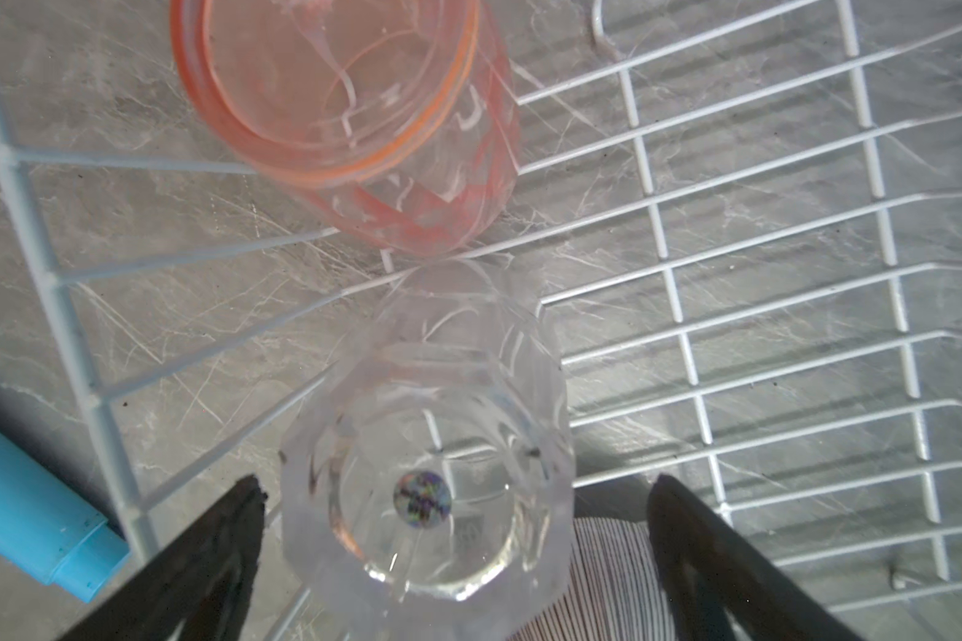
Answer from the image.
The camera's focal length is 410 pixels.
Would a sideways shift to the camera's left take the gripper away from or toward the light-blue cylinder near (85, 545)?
Toward.

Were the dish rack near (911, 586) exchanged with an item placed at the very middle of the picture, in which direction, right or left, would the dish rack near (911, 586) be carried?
Left.

